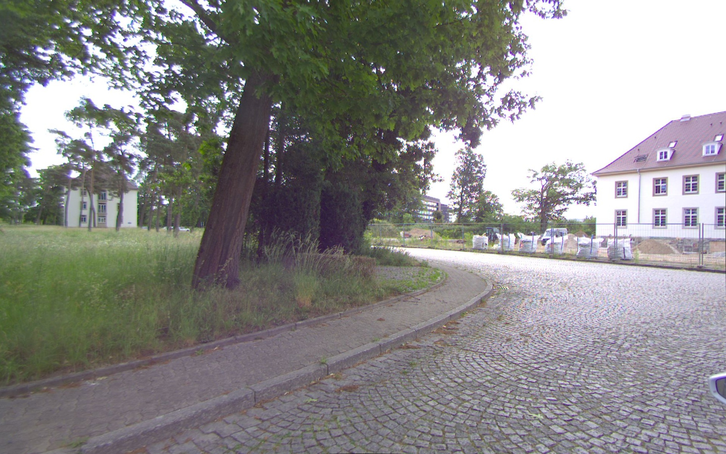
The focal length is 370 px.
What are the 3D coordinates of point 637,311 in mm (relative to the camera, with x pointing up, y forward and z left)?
(-1472, 6990, -5100)

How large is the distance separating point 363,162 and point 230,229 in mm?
10347

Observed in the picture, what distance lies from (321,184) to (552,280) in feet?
27.4

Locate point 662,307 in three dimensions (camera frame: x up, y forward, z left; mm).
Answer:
(-1454, 7295, -5815)

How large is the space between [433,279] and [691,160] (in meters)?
50.3

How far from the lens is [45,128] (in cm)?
7938

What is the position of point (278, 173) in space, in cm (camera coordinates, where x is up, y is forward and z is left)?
(187, 1277, 300)

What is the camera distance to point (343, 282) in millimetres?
7827

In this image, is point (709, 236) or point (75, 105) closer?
point (75, 105)

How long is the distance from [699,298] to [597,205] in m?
50.9

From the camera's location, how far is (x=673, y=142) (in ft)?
156

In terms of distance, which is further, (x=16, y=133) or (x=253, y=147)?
(x=16, y=133)

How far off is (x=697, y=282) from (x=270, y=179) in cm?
1395

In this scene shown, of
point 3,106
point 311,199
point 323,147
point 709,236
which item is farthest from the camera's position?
point 709,236

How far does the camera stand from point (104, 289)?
21.7 feet

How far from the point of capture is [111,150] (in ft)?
201

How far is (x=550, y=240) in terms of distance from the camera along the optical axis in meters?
23.6

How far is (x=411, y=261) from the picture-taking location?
15.1m

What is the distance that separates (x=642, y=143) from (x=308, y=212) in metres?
57.1

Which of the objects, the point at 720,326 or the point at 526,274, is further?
the point at 526,274

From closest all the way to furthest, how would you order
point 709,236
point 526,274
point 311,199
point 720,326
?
point 720,326 < point 311,199 < point 526,274 < point 709,236

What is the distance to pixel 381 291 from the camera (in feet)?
25.7

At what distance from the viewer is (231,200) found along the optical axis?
6.58 metres
